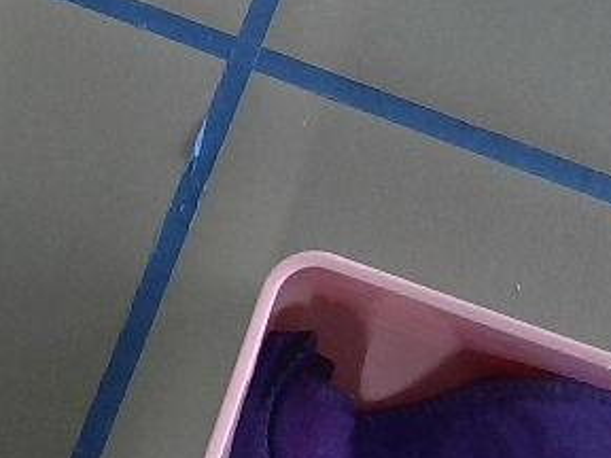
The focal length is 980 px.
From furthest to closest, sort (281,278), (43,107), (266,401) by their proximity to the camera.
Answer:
(43,107), (266,401), (281,278)

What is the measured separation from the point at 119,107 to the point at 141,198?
3.6 cm

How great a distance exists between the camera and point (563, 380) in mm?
338

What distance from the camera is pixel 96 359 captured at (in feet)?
1.198

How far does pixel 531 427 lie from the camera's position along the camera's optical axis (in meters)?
0.345

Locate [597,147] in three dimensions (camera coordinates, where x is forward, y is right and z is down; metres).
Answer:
(0.385, 0.112, -0.032)

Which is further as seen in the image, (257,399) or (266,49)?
(266,49)

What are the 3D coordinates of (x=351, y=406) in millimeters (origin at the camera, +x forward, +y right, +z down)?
(334, 15, 58)

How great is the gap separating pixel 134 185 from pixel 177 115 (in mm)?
31

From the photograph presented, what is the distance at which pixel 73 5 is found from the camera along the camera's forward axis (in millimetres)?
370

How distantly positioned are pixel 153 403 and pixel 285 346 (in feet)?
0.182

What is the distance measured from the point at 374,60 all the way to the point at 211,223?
89 millimetres

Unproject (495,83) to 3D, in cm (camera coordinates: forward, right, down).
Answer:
(38.2, 7.3, -5.7)

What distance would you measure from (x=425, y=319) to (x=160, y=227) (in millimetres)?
103

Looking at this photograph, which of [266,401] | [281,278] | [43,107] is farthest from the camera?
[43,107]

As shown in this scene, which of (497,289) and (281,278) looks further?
(497,289)

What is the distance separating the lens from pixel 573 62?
38.6 centimetres

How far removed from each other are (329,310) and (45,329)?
0.105 meters

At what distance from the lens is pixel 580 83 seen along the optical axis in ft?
1.265

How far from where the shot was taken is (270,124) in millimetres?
374

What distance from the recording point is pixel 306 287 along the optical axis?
0.361 meters

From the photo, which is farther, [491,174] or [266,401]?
[491,174]

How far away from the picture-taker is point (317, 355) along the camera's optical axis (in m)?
0.358
